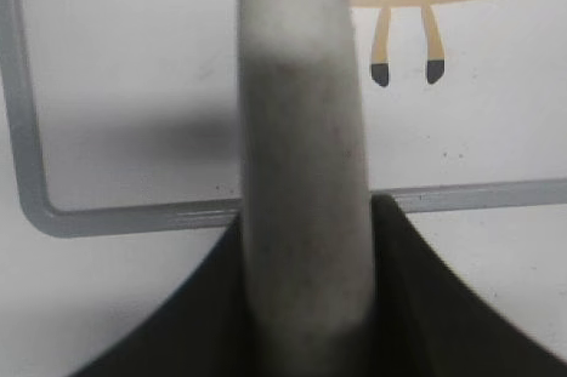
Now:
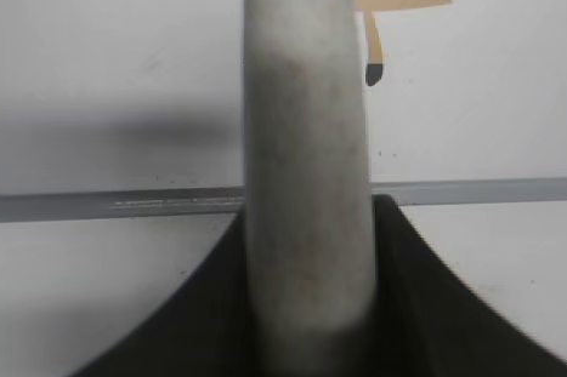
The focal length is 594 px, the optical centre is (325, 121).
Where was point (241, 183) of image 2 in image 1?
hidden
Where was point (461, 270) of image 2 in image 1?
[538, 277]
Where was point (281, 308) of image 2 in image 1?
moved
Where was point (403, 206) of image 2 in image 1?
[470, 209]
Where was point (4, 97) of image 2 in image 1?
[63, 112]
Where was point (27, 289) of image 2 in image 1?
[93, 302]
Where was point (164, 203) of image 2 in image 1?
[223, 212]
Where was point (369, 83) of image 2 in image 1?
[429, 80]
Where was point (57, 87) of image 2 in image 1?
[114, 100]
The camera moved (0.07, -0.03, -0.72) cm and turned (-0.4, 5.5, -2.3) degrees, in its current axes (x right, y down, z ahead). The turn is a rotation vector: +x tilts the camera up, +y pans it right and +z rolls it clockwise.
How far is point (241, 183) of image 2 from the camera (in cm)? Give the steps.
In image 1: hidden, so can't triangulate
Depth ≈ 18.1 cm
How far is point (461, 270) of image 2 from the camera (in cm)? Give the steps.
In image 1: (538, 277)
Lens distortion: small
With the camera's turn undone = (538, 277) rotated by (0.4, -5.5, 2.3) degrees = (469, 275)
Parallax in x = 469 - 461 = 8 px, too small to triangulate
Depth ≈ 20.1 cm
